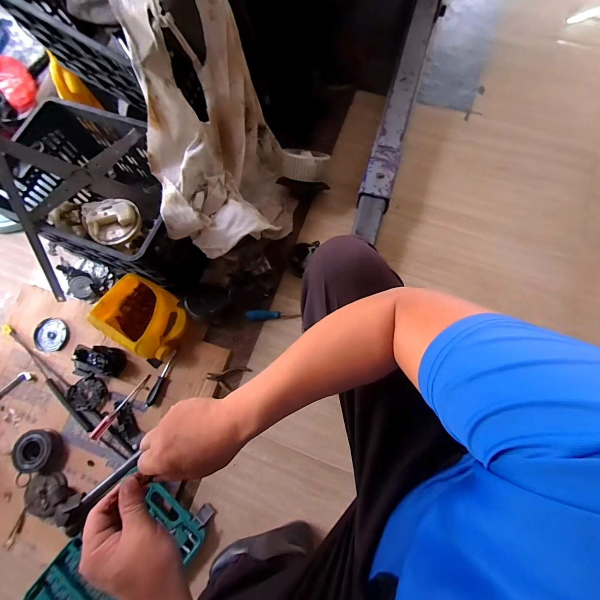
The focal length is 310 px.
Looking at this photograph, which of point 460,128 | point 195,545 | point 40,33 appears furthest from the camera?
point 460,128

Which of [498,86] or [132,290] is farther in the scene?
[498,86]

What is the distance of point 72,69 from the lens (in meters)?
0.947

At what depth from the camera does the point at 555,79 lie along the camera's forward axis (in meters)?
1.063

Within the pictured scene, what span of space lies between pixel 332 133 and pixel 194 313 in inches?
33.66

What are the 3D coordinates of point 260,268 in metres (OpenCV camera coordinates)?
(-0.117, -0.092, 0.905)

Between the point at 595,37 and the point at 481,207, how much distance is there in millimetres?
828

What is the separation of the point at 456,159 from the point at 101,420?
131.9 cm

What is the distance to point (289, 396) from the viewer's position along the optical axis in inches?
13.02

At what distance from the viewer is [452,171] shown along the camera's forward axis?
101.0 cm

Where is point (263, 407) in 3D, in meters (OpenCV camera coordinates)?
(-0.039, 0.114, 0.327)

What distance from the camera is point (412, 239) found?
3.030 feet

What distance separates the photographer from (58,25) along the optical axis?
2.262 feet

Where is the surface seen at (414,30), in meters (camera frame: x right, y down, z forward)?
(0.358, -0.845, 0.961)

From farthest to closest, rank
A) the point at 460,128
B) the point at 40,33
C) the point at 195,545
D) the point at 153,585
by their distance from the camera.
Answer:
the point at 460,128 → the point at 40,33 → the point at 195,545 → the point at 153,585

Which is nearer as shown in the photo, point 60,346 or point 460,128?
point 60,346

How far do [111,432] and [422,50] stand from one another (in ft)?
4.698

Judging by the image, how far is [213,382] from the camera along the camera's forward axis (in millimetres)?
838

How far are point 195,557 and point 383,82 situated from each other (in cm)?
161.1

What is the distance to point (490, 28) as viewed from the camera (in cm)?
115.2

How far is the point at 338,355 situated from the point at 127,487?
253 millimetres

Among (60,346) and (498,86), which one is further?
(498,86)

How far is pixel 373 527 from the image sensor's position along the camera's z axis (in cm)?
40.0
